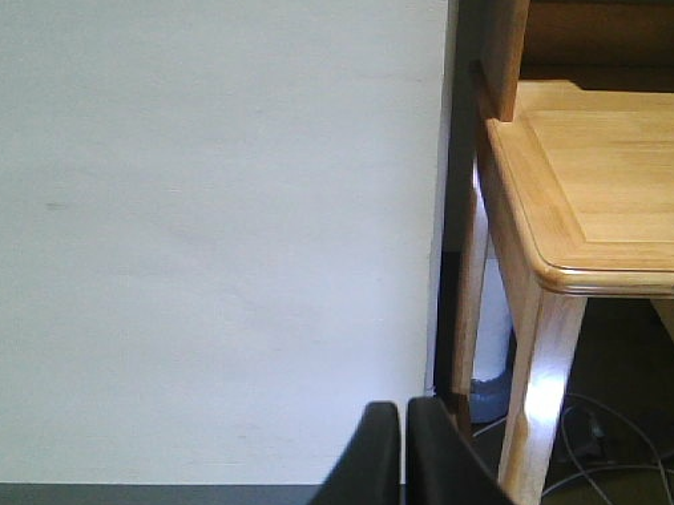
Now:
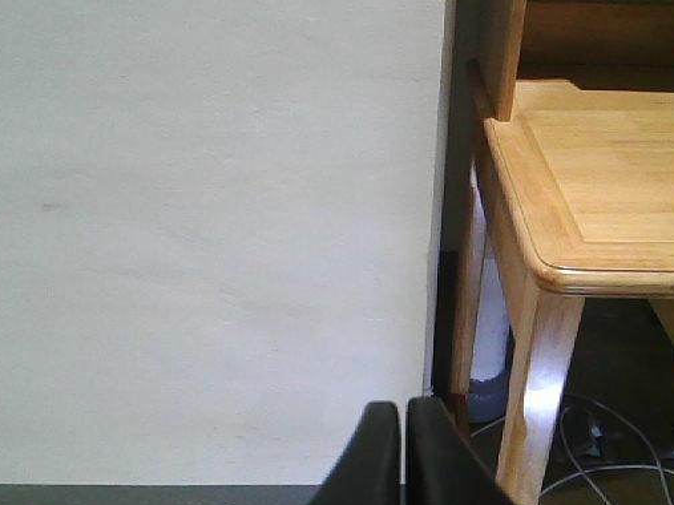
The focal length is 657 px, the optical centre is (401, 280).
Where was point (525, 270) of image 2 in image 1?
[528, 270]
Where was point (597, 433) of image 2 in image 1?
[599, 434]
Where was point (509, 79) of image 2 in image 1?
[512, 79]
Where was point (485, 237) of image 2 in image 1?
[487, 237]
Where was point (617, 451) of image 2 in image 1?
[619, 451]
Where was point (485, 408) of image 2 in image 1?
[487, 409]
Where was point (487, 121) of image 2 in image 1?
[489, 122]
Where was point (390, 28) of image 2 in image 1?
[392, 29]
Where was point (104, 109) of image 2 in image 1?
[107, 109]
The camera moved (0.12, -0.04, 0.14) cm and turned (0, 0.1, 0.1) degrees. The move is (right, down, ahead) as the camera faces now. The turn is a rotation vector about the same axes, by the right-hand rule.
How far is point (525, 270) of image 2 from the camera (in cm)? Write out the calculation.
In image 1: (528, 270)
Lens distortion: small
With the camera's turn undone = (528, 270) rotated by (0, -0.1, -0.1) degrees = (527, 270)
Disparity in x = 527 − 525 = 2 px, too small to triangulate
Estimated depth ≈ 53.8 cm
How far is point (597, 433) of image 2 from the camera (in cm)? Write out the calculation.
In image 1: (599, 434)
Lens distortion: small
With the camera's turn undone = (599, 434) rotated by (0, -0.1, -0.1) degrees = (598, 434)
Disparity in x = 598 − 597 = 1 px, too small to triangulate
Estimated depth ≈ 134.8 cm
